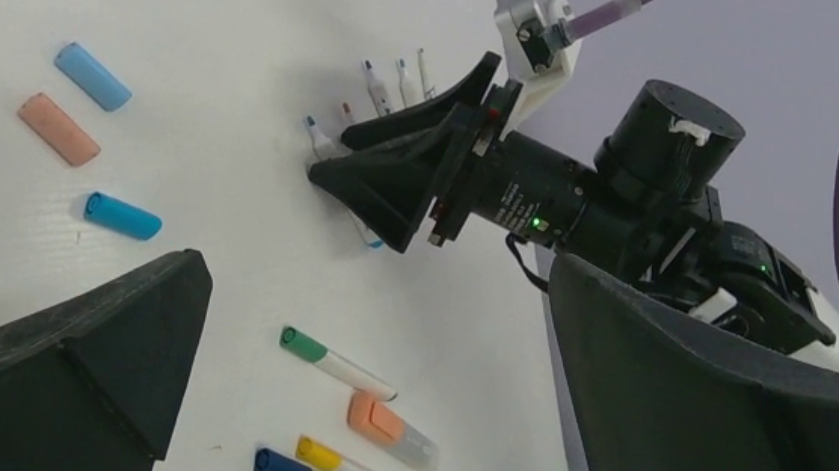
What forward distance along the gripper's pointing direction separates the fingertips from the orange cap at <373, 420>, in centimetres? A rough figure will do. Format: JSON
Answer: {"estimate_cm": 5}
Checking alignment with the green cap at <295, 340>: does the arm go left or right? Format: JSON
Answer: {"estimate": "left"}
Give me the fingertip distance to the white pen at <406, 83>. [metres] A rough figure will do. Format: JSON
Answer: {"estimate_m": 0.39}
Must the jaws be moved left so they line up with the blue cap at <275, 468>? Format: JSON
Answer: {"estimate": true}
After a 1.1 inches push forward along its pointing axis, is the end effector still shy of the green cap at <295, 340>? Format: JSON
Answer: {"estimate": true}
